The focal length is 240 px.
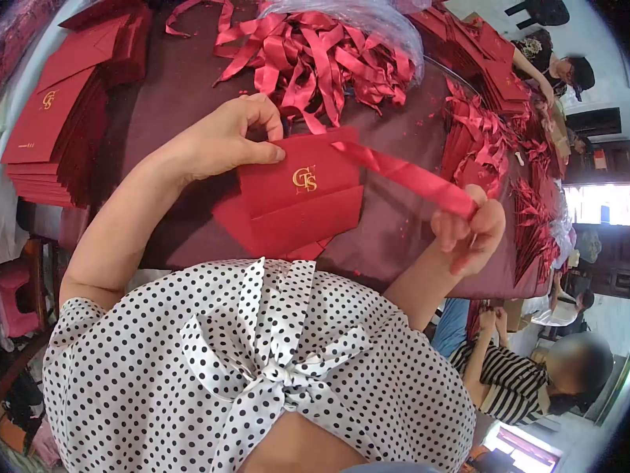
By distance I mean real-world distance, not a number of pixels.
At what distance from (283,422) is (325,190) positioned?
0.23 m

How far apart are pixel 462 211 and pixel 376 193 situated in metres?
0.21

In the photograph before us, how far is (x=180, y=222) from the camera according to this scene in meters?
0.26

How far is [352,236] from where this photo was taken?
335mm

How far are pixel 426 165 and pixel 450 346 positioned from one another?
776mm

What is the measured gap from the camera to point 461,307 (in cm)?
80.3

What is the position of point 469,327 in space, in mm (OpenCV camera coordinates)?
(632, 365, 781)

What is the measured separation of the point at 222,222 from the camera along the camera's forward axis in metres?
0.26

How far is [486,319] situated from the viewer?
693 mm

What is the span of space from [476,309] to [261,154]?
3.219 feet

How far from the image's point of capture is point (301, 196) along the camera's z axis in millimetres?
265

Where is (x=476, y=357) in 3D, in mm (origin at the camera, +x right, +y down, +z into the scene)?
(552, 404, 606)

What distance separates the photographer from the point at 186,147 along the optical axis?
6.38 inches

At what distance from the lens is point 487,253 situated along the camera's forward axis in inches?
7.32

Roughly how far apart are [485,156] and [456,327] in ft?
2.35

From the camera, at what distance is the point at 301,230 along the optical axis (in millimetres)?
287

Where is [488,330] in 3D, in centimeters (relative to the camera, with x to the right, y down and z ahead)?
(62.4, 33.5, 65.0)
